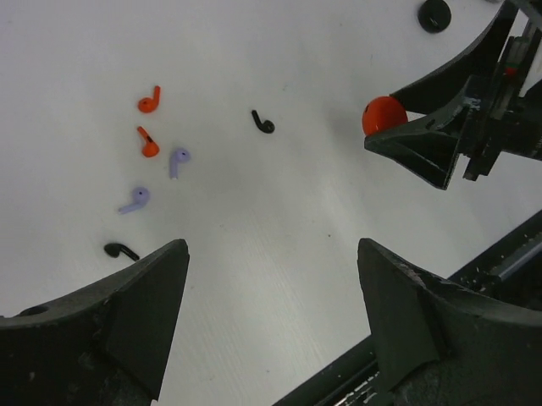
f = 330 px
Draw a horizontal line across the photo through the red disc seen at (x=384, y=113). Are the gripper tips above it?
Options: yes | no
no
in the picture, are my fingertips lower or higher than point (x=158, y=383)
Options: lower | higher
higher
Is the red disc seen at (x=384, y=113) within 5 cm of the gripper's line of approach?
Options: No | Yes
No
